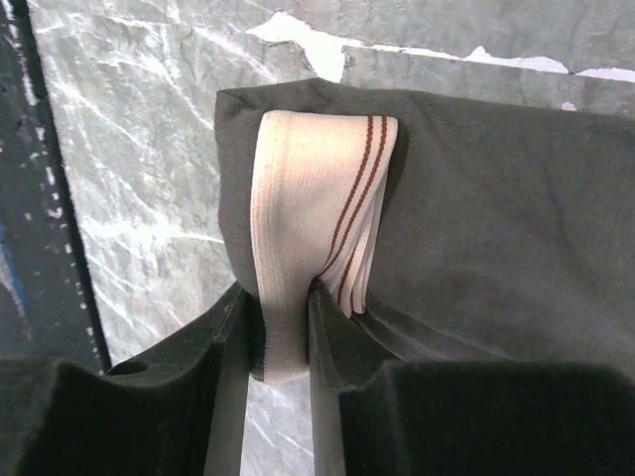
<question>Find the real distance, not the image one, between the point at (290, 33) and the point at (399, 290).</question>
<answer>~8.7 cm</answer>
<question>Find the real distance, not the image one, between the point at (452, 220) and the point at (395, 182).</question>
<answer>~2.0 cm</answer>
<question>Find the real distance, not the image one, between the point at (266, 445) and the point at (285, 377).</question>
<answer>~11.7 cm</answer>
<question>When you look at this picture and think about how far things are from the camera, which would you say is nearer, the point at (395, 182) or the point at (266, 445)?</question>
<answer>the point at (395, 182)</answer>
